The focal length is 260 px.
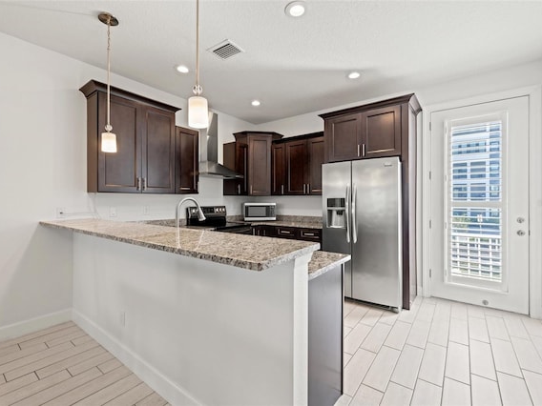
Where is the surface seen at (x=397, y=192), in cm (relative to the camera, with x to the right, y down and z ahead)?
(142, -12, 299)

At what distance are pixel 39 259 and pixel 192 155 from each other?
6.77ft

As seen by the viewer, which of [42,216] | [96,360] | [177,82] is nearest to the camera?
[96,360]

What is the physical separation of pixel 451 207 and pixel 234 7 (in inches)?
128

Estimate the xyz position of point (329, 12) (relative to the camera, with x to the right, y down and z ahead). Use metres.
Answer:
(0.47, -1.52, 2.10)

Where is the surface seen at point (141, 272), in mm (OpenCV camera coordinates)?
(-920, 491, 1849)

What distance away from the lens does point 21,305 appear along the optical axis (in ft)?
8.16

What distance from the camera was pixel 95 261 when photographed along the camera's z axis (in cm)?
238

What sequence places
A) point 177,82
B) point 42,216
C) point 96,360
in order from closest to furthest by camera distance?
point 96,360, point 42,216, point 177,82

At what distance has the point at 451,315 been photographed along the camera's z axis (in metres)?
2.93

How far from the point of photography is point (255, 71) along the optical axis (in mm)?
3073

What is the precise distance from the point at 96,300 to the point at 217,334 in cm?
163

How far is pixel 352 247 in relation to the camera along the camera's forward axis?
3.29m

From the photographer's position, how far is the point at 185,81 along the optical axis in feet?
10.8

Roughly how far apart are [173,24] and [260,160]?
8.29 feet

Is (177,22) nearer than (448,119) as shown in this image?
Yes

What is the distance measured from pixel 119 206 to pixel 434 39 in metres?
3.76

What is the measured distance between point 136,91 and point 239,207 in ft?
8.27

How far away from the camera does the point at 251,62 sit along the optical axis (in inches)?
112

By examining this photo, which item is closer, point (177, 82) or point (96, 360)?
point (96, 360)

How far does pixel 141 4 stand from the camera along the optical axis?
1987mm

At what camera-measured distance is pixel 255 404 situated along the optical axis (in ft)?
4.19
